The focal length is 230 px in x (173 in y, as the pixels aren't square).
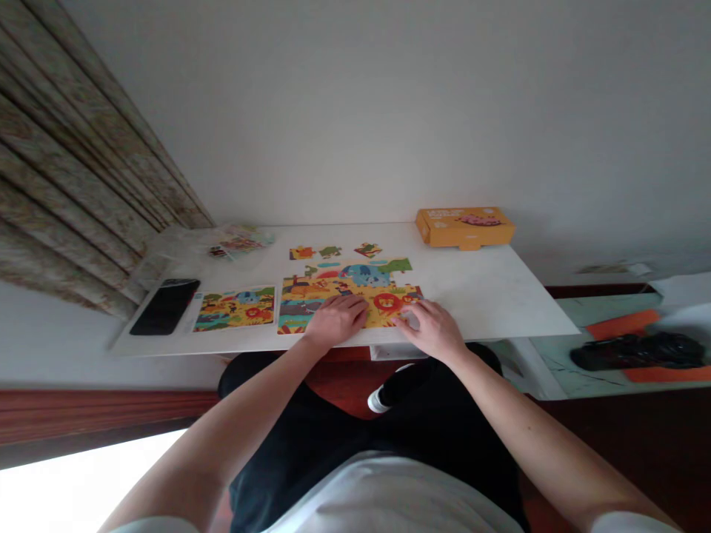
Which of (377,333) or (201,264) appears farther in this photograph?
(201,264)

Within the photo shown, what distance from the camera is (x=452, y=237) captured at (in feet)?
1.98

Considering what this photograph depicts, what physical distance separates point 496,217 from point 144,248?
858 millimetres

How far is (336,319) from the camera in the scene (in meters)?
0.41

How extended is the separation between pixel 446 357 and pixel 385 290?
0.691ft

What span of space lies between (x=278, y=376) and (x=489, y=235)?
63.1 cm

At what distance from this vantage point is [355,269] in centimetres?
56.7

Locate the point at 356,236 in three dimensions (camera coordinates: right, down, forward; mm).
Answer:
(3, -114, 664)

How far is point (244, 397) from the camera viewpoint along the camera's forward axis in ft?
0.94

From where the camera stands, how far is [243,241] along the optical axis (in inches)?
23.76

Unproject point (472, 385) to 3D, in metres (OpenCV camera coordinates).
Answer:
(0.177, 0.240, 0.349)

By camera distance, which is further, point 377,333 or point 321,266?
point 321,266

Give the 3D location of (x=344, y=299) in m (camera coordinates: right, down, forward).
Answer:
(-0.022, 0.089, 0.462)

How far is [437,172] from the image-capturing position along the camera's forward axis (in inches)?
32.42

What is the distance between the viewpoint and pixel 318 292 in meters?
0.52

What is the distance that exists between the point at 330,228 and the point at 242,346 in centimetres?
46.2

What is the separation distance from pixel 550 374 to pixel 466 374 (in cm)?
51.0

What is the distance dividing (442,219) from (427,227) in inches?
2.16

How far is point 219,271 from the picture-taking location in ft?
1.80

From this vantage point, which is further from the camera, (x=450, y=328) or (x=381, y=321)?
(x=381, y=321)

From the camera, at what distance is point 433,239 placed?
23.88 inches
